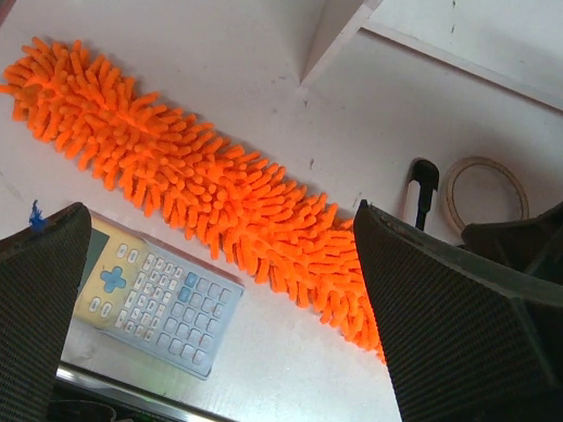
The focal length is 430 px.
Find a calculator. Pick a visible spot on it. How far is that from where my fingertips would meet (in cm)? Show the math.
Where the fingertips would meet: pixel (221, 213), depth ≈ 14.9 cm
Calculator: pixel (152, 298), depth ≈ 34.8 cm
Forward = object depth - fingertip depth = 34.8 - 14.9 = 19.9 cm
Right of the fingertips ≈ -5.8 cm
Down from the fingertips ≈ 9.4 cm
Straight-line distance = √(forward² + right² + down²) = √(19.9² + (-5.8)² + 9.4²) = 22.8 cm
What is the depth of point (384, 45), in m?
0.47
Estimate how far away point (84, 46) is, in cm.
41.1
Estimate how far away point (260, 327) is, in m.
0.37
